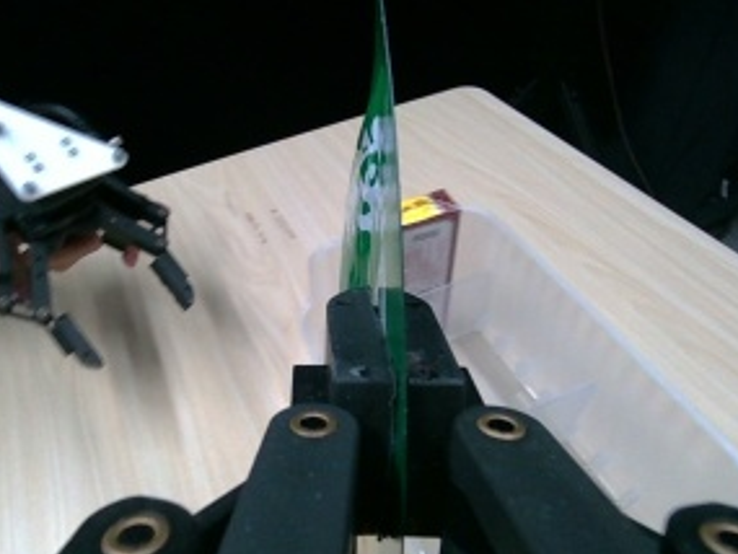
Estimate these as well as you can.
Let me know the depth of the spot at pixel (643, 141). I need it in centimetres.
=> Roughly 143.1 cm.
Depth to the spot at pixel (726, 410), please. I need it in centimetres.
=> The camera is 38.2 cm from the spot at pixel (726, 410).
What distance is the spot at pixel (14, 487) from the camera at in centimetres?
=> Its depth is about 34.4 cm.
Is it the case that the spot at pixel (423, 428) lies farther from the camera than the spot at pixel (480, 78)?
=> No.
